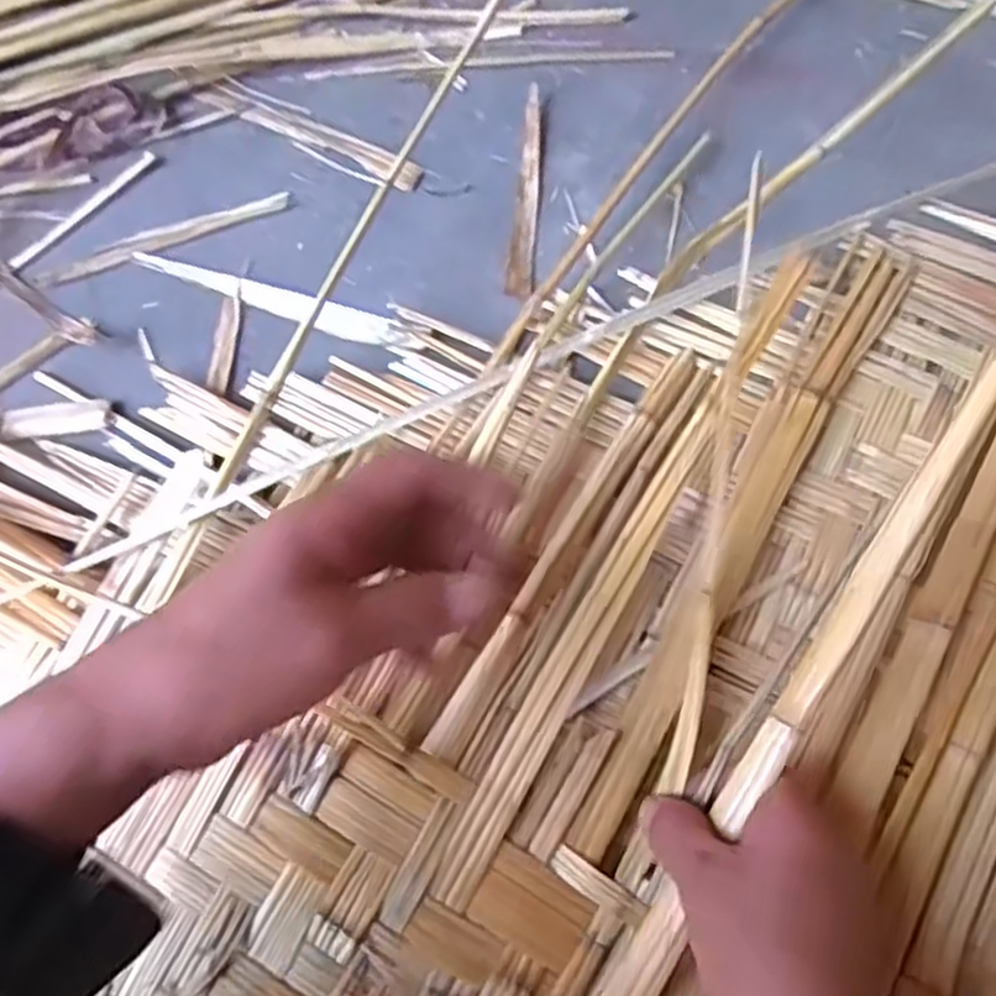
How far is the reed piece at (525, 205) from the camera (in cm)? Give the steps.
Opposite edges: (538, 87), (515, 298)
Actual span ≈ 12.7 cm
Span in the image = √((538 - 515)² + (298 - 87)²) = 212 px
Focal length ≈ 880 px
Depth = focal length × actual span / span in the image = 880 × 12.7 / 212 = 52.7 cm
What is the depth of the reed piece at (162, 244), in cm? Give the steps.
Opposite edges: (35, 283), (291, 195)
Actual span ≈ 16.2 cm
Span in the image = √((291 - 35)² + (283 - 195)²) = 271 px
Depth = focal length × actual span / span in the image = 880 × 16.2 / 271 = 52.6 cm
